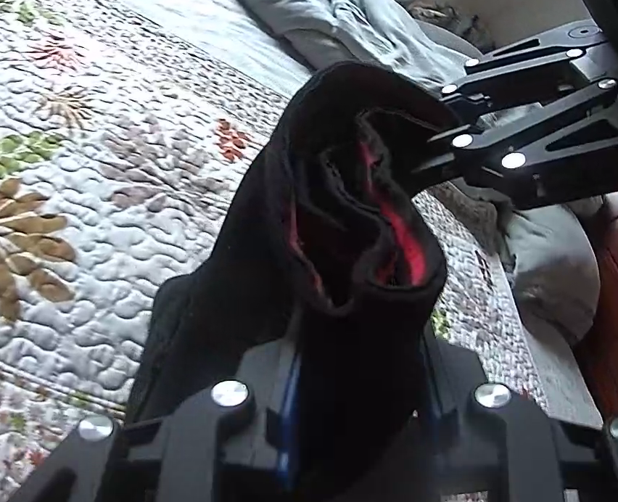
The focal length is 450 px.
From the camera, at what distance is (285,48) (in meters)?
1.007

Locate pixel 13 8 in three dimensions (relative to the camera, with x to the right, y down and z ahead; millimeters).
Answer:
(-419, -310, 439)

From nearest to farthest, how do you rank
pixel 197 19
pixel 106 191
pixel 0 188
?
pixel 0 188 → pixel 106 191 → pixel 197 19

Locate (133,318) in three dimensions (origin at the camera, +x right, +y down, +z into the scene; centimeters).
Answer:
(-15.7, 6.2, 37.4)

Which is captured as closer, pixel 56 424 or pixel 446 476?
pixel 446 476

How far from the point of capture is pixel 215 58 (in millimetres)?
753

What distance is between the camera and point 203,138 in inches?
23.37

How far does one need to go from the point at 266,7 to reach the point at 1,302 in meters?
0.988

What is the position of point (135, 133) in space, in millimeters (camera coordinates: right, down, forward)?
(-217, -139, 505)

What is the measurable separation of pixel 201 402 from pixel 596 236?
1512 millimetres

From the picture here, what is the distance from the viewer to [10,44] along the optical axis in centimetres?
41.5

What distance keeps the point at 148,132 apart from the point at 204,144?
0.294ft

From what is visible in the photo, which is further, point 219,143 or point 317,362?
point 219,143

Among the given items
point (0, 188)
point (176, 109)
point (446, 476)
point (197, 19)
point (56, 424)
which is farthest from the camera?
point (197, 19)

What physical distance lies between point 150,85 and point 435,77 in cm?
71.8

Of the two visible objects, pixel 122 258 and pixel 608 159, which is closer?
pixel 608 159

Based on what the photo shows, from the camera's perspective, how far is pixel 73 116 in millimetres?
447

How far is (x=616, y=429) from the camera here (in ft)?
0.202

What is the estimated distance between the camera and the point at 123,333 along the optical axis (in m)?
0.359

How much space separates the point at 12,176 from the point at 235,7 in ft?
2.698

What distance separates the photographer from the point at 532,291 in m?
0.970

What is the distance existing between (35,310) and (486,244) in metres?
0.956

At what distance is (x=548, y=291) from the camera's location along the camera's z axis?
38.56 inches
